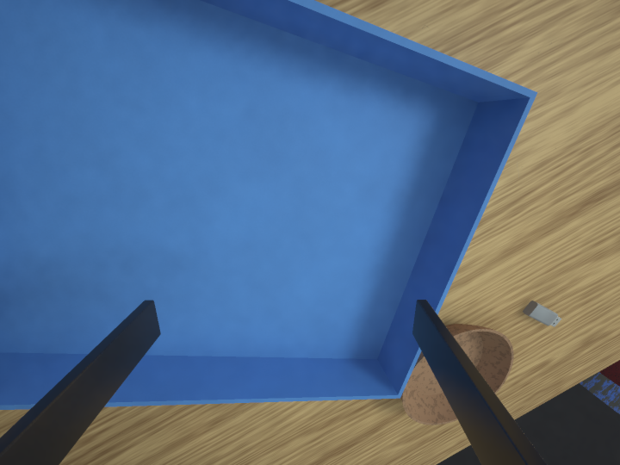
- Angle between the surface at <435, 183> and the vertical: 90°
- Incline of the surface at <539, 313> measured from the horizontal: 1°
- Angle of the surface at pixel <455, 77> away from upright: 0°
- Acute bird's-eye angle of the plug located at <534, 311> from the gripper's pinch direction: 30°
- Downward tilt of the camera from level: 65°
